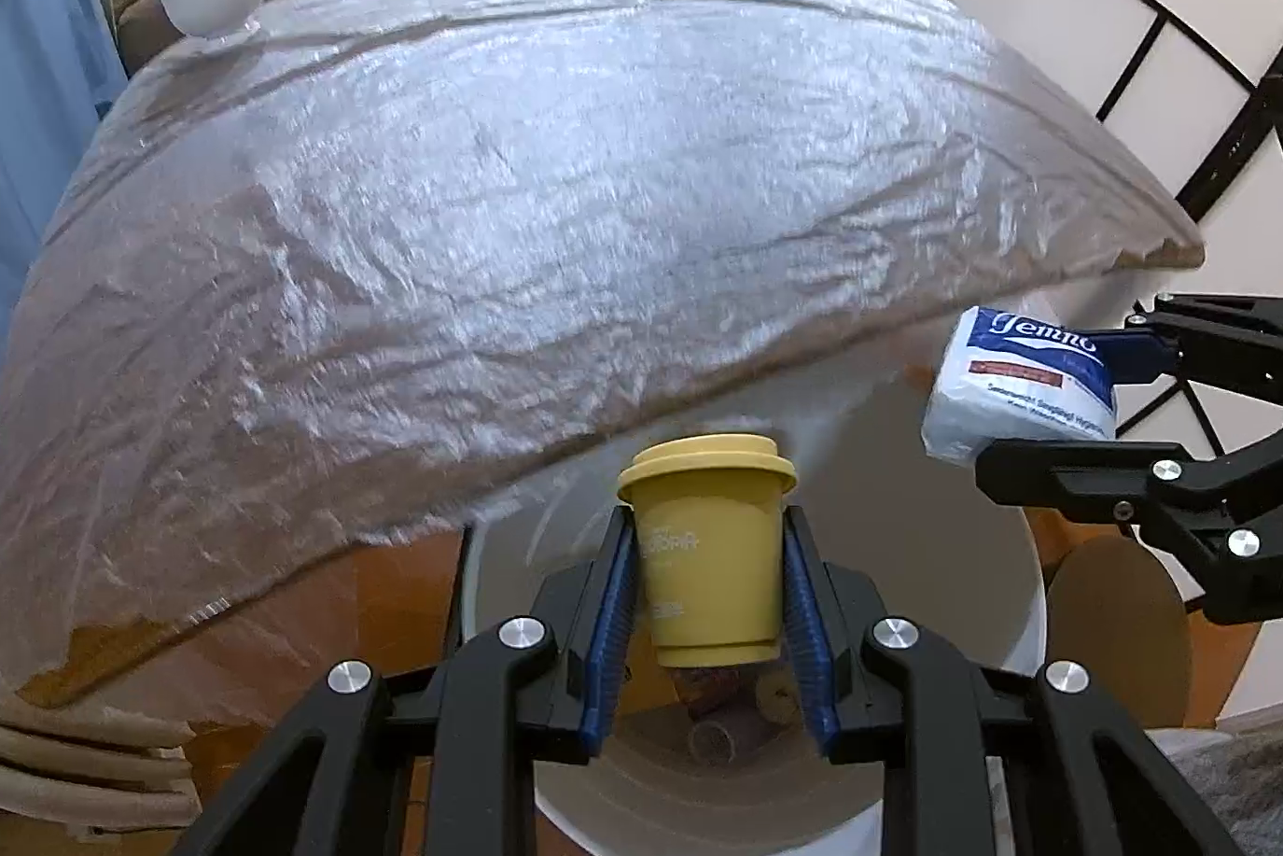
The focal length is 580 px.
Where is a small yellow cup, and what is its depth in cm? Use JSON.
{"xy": [702, 497], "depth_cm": 10.6}
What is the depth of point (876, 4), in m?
0.342
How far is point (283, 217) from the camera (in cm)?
15.0
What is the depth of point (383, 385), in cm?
12.7
